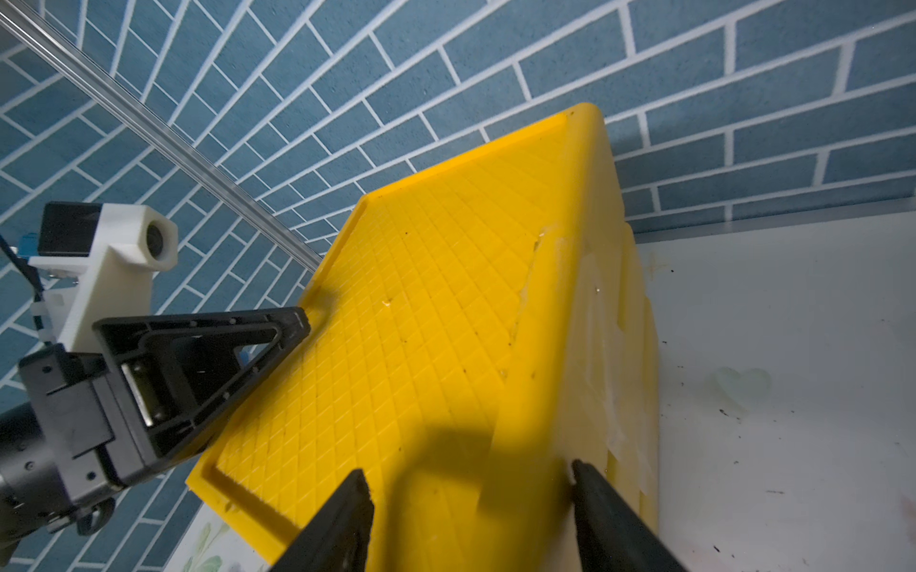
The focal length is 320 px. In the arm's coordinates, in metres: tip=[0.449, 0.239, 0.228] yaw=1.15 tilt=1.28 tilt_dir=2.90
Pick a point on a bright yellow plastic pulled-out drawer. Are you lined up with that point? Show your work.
Bright yellow plastic pulled-out drawer: at (469, 372)
Going straight down, the gripper lands at: (480, 482)
Offset right in the picture ≈ -0.002 m
Offset up in the picture ≈ 0.033 m
Picture right, in the arm's axes = (cos(yaw), sin(yaw)) = (cos(1.15), sin(1.15)) = (0.408, 0.913)
Picture up, in the arm's axes = (-sin(yaw), cos(yaw)) = (-0.913, 0.408)
Move = offset right × picture right + offset up × picture up = -0.002 × (0.408, 0.913) + 0.033 × (-0.913, 0.408) = (-0.031, 0.012) m
Goal = tip + move = (0.449, 0.239) + (-0.031, 0.012) = (0.418, 0.251) m
Distance to move = √((-0.031)² + 0.012²) = 0.033 m
Lined up (within 0.02 m)? 0.033 ≥ 0.02, so no
